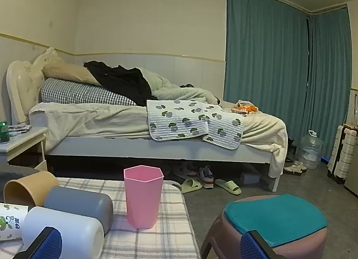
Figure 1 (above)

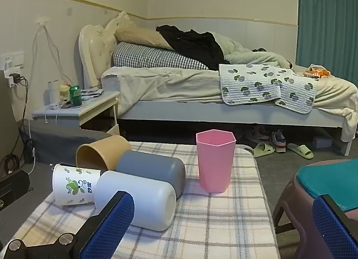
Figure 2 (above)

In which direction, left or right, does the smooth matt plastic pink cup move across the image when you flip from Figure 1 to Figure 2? right
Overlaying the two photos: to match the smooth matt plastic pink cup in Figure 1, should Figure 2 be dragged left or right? left
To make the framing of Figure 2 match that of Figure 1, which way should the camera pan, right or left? right
